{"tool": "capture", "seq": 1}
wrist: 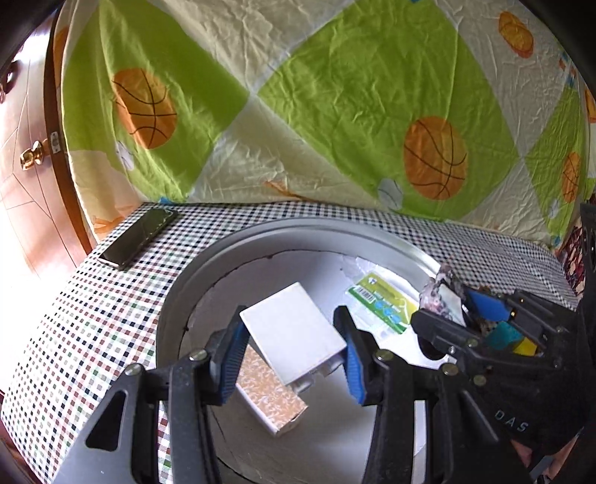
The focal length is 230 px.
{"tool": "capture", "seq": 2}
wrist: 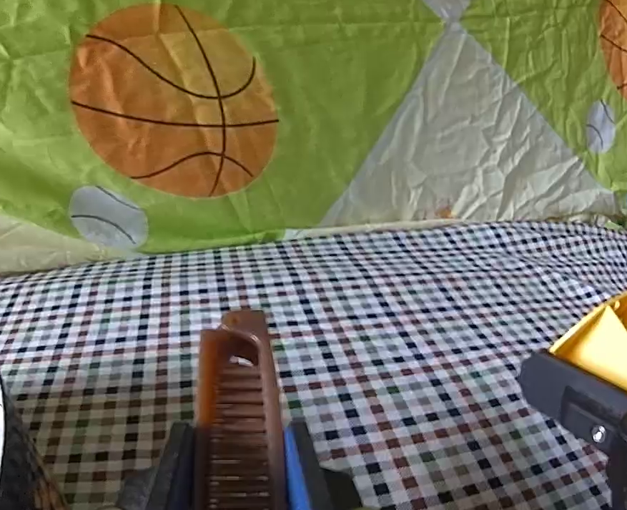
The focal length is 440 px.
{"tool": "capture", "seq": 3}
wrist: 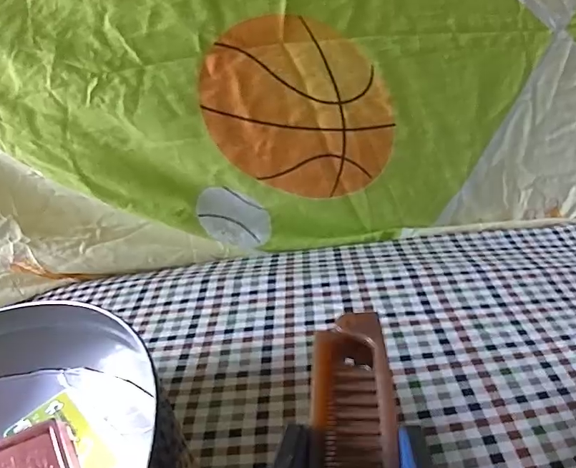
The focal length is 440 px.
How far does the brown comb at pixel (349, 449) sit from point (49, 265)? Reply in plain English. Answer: Between point (49, 265) and the brown comb at pixel (349, 449), the distance is 0.373 meters.
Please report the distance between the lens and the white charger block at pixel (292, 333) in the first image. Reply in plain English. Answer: From where the picture was taken, the white charger block at pixel (292, 333) in the first image is about 0.089 meters away.
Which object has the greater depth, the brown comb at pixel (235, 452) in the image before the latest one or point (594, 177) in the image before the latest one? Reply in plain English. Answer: Between the brown comb at pixel (235, 452) in the image before the latest one and point (594, 177) in the image before the latest one, the more distant from the lens is point (594, 177) in the image before the latest one.
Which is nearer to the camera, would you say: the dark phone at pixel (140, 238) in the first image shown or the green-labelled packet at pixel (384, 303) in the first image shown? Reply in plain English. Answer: Measured from the camera, the closer of the dark phone at pixel (140, 238) in the first image shown and the green-labelled packet at pixel (384, 303) in the first image shown is the green-labelled packet.
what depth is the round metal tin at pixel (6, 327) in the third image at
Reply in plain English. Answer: The round metal tin at pixel (6, 327) in the third image appears at a camera distance of 0.232 meters.
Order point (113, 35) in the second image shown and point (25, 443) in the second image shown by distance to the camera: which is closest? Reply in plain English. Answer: When point (113, 35) in the second image shown and point (25, 443) in the second image shown are compared by distance to the camera, the closer is point (25, 443) in the second image shown.
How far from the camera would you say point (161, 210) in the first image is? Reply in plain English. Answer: By my estimate, point (161, 210) in the first image is 0.370 meters from the camera.
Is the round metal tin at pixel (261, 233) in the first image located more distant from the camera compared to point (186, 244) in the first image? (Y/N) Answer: N
